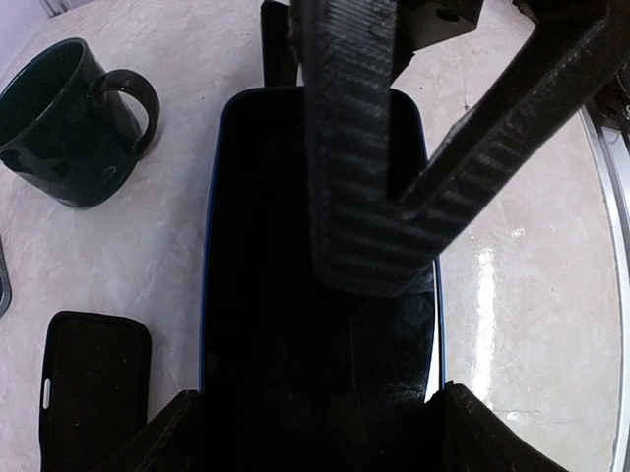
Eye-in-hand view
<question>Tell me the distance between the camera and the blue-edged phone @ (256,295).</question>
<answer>About 101 millimeters.</answer>
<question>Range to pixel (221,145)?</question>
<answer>Roughly 112 millimeters.</answer>
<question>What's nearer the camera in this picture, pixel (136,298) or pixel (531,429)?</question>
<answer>Closer: pixel (531,429)</answer>
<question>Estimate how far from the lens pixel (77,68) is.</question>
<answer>It's about 139 millimeters away.</answer>
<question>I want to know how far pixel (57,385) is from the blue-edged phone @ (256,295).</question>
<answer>About 166 millimeters apart.</answer>
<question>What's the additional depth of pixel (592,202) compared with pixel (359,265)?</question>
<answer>Close to 121 millimeters.</answer>
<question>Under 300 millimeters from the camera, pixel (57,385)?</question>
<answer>Yes</answer>
